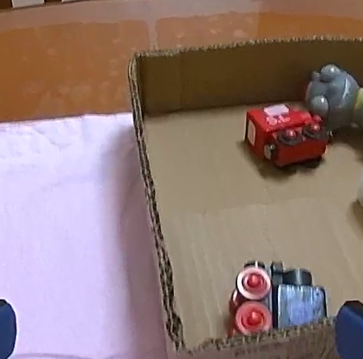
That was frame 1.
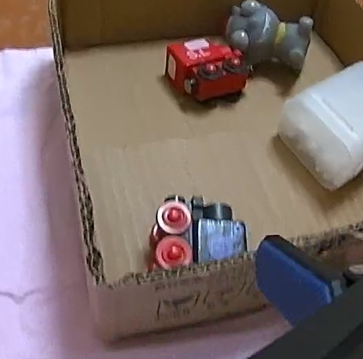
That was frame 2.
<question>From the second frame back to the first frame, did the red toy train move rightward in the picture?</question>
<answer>yes</answer>
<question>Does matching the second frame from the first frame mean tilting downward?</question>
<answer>yes</answer>
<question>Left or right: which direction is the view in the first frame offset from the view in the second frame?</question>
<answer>left</answer>
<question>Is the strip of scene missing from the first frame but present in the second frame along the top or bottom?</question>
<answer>bottom</answer>
